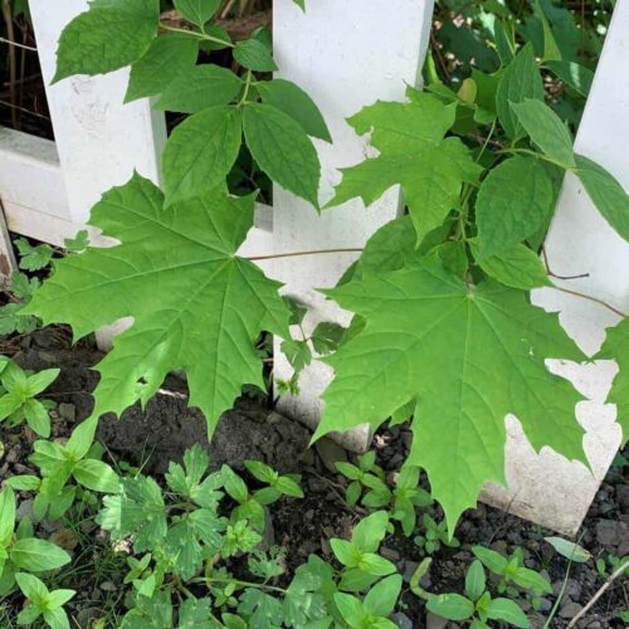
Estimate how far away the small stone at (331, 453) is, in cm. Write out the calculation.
Endpoints: (315, 442), (338, 470)
True span ≈ 2.7 cm
Apparent span = √((338 - 315)² + (470 - 442)²) = 36 px
Focal length ≈ 820 px
Depth = focal length × true span / apparent span = 820 × 2.7 / 36 = 61.5 cm
